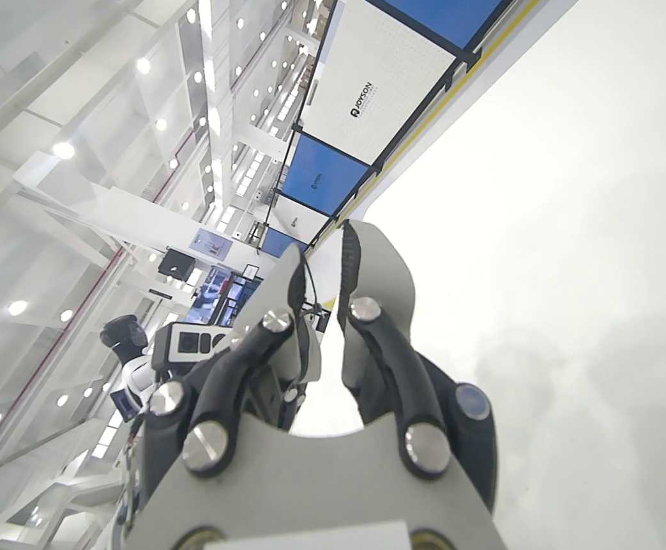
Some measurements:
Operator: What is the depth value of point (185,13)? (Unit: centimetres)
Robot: 412.8
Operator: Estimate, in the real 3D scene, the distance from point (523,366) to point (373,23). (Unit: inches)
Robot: 96.4
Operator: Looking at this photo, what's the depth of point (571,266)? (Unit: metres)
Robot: 0.196
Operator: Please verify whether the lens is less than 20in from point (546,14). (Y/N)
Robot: N.
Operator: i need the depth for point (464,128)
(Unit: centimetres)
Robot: 40.1
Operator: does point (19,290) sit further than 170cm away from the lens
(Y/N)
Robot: Y.
